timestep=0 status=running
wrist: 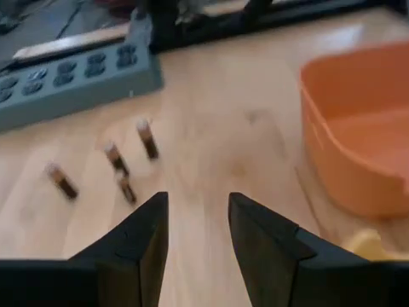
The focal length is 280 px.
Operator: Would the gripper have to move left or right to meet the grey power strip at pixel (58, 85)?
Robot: left
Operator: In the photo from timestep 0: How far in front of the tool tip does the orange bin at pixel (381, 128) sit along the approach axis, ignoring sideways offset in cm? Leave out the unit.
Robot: 18.3
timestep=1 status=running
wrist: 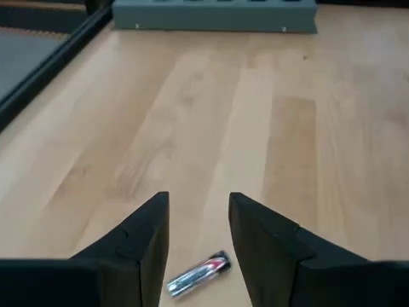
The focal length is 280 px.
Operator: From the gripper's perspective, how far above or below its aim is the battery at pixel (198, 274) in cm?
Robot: 9.6 down
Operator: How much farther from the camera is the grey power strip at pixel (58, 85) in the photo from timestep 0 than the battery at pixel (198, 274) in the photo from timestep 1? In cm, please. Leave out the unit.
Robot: 22.2
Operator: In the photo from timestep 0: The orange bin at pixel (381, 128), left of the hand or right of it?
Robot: right
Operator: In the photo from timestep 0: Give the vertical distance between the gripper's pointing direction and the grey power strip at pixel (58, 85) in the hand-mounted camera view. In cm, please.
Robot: 1.3 up
